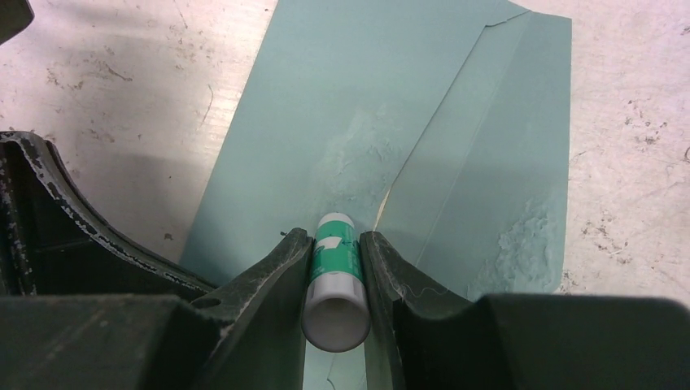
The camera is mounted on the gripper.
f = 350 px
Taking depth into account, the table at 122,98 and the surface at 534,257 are 21.8cm apart.
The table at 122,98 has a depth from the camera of 17.2cm.
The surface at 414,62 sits 16.8cm from the camera.
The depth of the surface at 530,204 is 17.2cm.
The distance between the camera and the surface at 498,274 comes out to 17.5cm.
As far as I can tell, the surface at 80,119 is 17.4cm from the camera.
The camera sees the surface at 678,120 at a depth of 16.7cm.
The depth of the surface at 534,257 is 17.4cm.
